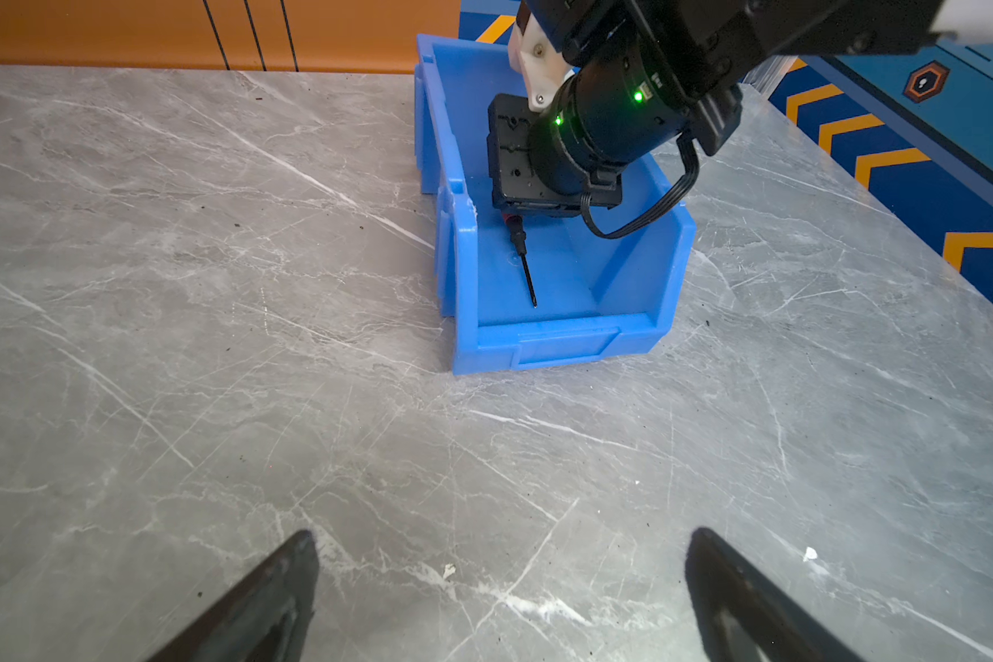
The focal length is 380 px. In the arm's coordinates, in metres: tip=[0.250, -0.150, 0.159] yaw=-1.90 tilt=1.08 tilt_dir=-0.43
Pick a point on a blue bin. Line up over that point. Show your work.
Blue bin: pixel (606, 287)
Spot straight below the gripper: (453, 591)
Gap right in the picture ≈ 0.109 m
Gap up in the picture ≈ 0.201 m
Picture right, in the arm's axes = (cos(yaw), sin(yaw)) = (cos(-1.90), sin(-1.90)) = (-0.323, -0.946)
Picture up, in the arm's axes = (-sin(yaw), cos(yaw)) = (0.946, -0.323)
Move = gap right * picture right + gap up * picture up = 0.109 * (-0.323, -0.946) + 0.201 * (0.946, -0.323) = (0.155, -0.168) m
New position = tip + move = (0.250, -0.150) + (0.155, -0.168) = (0.405, -0.318) m
Length of the move = sqrt(0.155^2 + (-0.168)^2) = 0.229 m
Lined up to begin with (within 0.02 m)? 0.229 >= 0.02, so no
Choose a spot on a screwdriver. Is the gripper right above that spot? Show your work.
Screwdriver: pixel (516, 232)
Spot straight below the gripper: (453, 591)
Gap right in the picture ≈ 0.034 m
Gap up in the picture ≈ 0.254 m
Picture right, in the arm's axes = (cos(yaw), sin(yaw)) = (cos(-1.90), sin(-1.90)) = (-0.323, -0.946)
Picture up, in the arm's axes = (-sin(yaw), cos(yaw)) = (0.946, -0.323)
Move = gap right * picture right + gap up * picture up = 0.034 * (-0.323, -0.946) + 0.254 * (0.946, -0.323) = (0.229, -0.114) m
New position = tip + move = (0.250, -0.150) + (0.229, -0.114) = (0.479, -0.264) m
Length of the move = sqrt(0.229^2 + (-0.114)^2) = 0.256 m
Lined up (within 0.02 m)? 0.256 >= 0.02, so no
